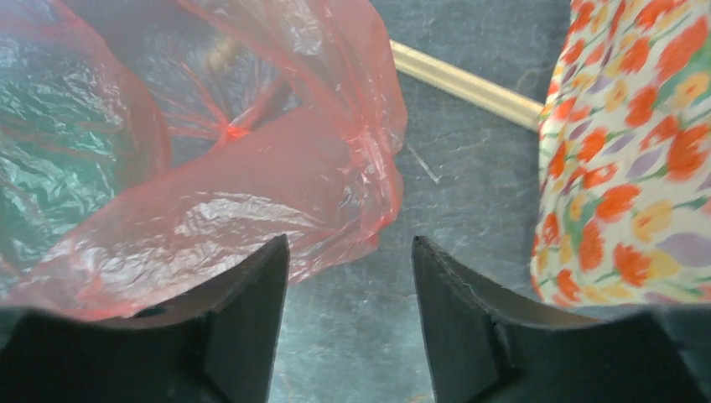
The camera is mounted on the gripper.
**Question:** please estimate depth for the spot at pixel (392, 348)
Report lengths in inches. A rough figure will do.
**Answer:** 17 in

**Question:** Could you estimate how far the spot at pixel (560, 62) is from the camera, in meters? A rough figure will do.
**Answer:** 0.44 m

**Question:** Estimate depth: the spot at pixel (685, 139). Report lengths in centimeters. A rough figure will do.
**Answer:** 22 cm

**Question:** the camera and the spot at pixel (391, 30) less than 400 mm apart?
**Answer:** No

